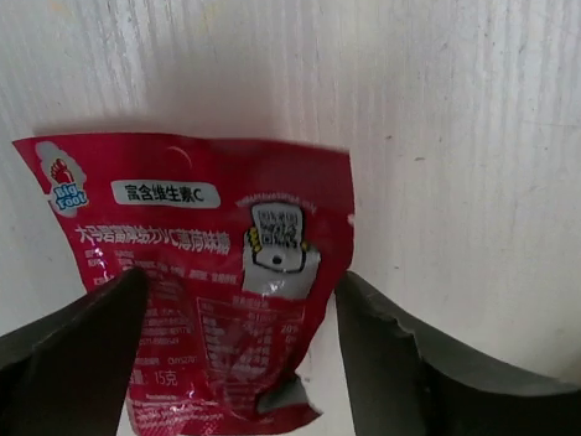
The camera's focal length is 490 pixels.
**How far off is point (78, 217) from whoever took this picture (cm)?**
It's roughly 12.5 centimetres from the lens.

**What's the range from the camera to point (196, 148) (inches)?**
I'd say 4.5 inches.

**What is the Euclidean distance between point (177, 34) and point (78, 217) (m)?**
That's roughly 0.054 metres.

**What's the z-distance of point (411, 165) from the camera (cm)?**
13.3 centimetres from the camera.

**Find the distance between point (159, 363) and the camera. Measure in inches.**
It's roughly 5.3 inches from the lens.

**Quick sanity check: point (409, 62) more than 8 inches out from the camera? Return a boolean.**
false

